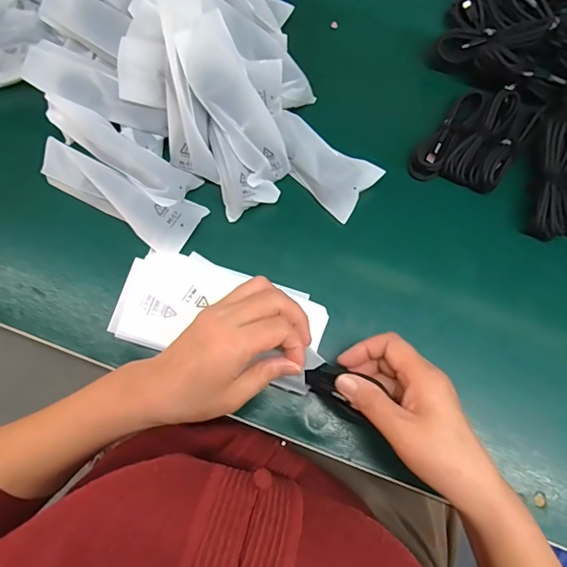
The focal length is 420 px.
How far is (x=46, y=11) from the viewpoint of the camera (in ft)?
1.418

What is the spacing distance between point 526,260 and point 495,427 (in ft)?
0.539

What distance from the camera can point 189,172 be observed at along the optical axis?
0.418 metres

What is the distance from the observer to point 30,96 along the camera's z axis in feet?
1.571

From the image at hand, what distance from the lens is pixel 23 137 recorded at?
501mm

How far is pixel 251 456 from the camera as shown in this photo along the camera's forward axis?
0.361 meters

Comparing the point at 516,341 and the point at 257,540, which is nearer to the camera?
the point at 257,540

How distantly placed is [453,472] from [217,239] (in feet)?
0.907

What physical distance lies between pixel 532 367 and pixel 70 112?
497 millimetres

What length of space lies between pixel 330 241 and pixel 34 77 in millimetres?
335

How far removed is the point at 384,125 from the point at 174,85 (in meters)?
0.225

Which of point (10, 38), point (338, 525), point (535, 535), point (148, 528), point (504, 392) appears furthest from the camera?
point (10, 38)

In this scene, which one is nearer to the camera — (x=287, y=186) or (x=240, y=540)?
(x=240, y=540)

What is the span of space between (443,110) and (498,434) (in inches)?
13.06

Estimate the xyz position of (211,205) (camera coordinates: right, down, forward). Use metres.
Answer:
(-0.072, -0.078, 0.421)

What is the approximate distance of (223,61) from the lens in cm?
36.1

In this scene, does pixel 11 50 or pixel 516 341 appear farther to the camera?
pixel 11 50

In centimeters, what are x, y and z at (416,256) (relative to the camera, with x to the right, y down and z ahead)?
(13.3, -2.7, 42.1)

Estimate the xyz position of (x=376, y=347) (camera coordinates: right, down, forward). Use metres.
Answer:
(0.071, 0.049, 0.320)

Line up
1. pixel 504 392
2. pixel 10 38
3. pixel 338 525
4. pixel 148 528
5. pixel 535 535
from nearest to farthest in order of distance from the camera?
pixel 148 528 → pixel 338 525 → pixel 535 535 → pixel 504 392 → pixel 10 38

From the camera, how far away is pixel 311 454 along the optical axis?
1.386ft

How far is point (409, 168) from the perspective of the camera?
43.5 cm

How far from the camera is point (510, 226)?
0.424m
